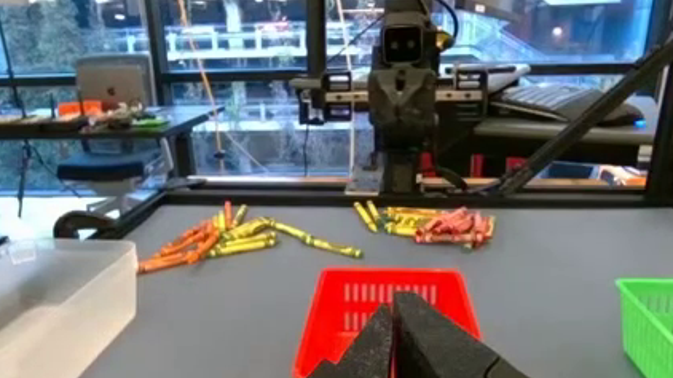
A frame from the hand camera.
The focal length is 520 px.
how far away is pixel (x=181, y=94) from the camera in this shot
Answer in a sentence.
The distance from the camera to pixel (x=181, y=94) comes out to 343.5 centimetres.
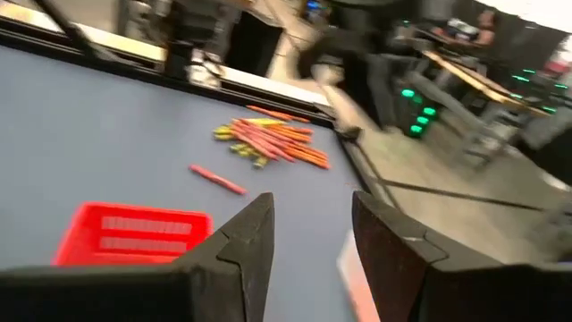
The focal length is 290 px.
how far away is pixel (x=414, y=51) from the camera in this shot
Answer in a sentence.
The distance from the camera to pixel (x=414, y=51) comes out to 33.5 centimetres.
